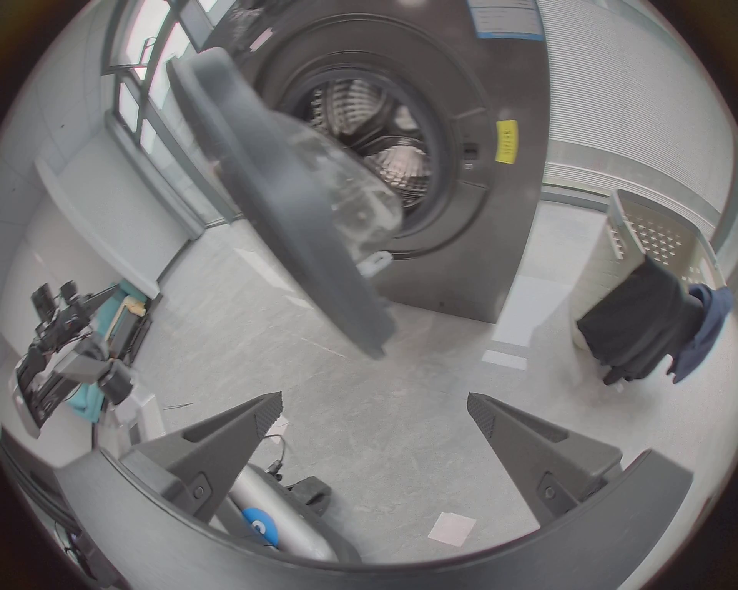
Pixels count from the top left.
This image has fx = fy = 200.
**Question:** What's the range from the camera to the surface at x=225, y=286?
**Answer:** It's roughly 122.9 centimeters from the lens.

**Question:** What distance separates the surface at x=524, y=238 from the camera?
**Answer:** Maybe 26.4 centimeters.

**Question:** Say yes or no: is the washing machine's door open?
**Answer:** Yes, the washing machine's door is open.

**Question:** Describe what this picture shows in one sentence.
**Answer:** A two-fingered gripper faces a dark grey front-loading washing machine, with a pale laundry basket to the right and some equipment to the left on a grey floor.

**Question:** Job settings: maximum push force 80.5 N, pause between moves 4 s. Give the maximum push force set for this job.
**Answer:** The maximum push force is 80.5 N.

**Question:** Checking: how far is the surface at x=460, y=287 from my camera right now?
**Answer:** 44.6 centimeters.

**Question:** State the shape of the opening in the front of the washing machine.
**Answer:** The opening is round.

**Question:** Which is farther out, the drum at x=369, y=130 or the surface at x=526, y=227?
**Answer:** It's the drum at x=369, y=130.

